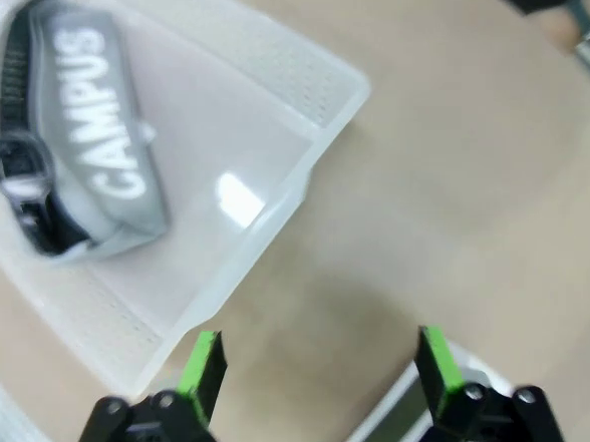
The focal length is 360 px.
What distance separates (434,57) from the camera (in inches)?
9.94

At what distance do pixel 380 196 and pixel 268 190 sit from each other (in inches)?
3.02

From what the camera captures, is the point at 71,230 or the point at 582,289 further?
the point at 582,289

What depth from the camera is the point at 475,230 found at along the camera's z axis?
239 millimetres

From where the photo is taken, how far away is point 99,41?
0.789 ft

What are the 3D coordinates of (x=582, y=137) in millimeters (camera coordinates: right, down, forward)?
(254, -76, 244)

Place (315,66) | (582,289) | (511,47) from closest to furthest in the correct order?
(315,66), (582,289), (511,47)

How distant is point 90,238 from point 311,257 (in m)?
0.142

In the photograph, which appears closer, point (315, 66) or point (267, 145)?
point (315, 66)

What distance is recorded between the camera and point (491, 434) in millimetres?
89

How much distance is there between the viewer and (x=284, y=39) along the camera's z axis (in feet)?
0.584

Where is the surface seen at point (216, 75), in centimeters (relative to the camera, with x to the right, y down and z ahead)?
(-5.9, -10.9, 25.2)

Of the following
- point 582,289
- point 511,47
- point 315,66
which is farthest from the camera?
point 511,47

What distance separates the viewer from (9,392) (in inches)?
9.44

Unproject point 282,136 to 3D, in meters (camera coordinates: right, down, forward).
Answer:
(-0.009, -0.058, 0.247)

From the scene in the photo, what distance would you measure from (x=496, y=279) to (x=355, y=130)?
149mm

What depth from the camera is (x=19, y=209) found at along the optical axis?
17.4cm

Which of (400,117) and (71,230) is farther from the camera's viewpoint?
(400,117)

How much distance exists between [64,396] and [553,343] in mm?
408

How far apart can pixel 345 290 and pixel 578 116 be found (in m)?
0.262

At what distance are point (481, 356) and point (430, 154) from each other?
153 millimetres

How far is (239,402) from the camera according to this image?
234 millimetres

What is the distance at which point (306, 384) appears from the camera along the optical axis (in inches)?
9.20
